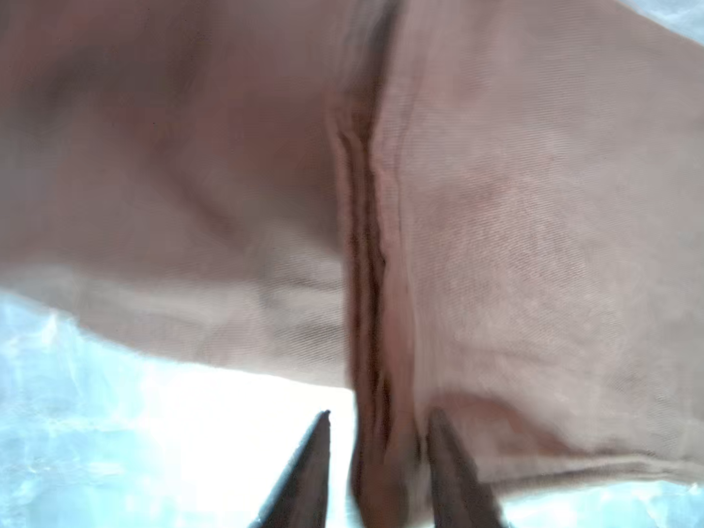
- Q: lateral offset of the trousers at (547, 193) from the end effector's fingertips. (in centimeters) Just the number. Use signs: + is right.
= +8.9
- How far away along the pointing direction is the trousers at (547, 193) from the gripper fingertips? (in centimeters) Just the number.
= 10.1
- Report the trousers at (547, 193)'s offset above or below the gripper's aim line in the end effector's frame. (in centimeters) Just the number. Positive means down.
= -3.1
